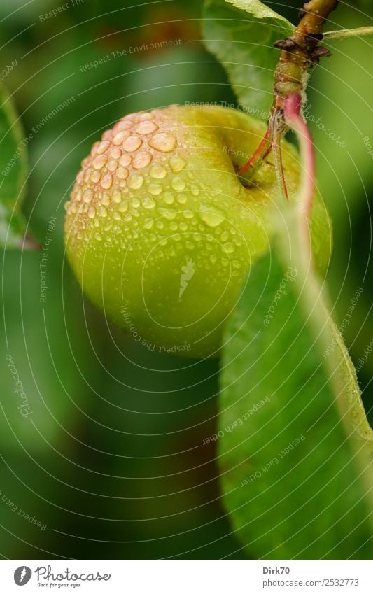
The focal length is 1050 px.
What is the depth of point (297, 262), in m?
0.228
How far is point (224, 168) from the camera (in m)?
0.249
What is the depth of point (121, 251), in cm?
24.8
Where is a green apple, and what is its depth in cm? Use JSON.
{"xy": [176, 223], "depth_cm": 24.2}
